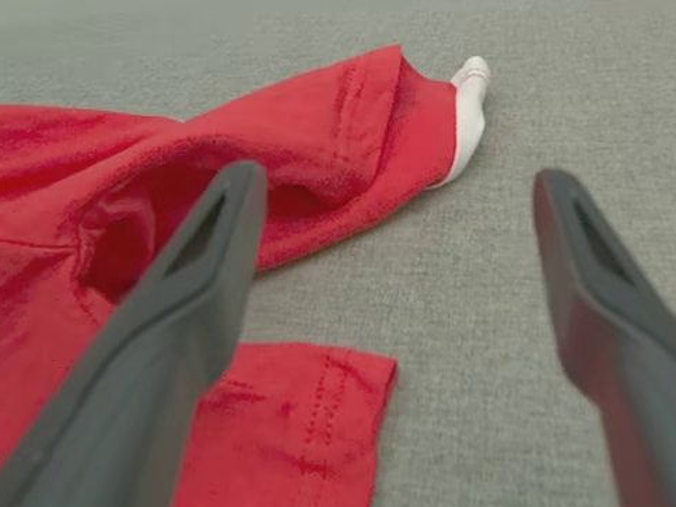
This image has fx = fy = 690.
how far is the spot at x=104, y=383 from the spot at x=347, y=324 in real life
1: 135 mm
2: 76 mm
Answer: 1
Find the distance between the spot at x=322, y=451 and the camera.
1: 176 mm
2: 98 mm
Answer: 1
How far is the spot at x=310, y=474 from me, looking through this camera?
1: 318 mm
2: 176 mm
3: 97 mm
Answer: 2
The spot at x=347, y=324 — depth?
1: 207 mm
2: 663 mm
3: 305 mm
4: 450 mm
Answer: 1
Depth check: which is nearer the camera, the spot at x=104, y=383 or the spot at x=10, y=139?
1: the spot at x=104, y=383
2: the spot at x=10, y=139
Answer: 1
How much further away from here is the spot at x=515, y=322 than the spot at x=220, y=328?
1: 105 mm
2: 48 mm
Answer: 1
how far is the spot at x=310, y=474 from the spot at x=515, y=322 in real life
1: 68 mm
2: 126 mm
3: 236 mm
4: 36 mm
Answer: 1
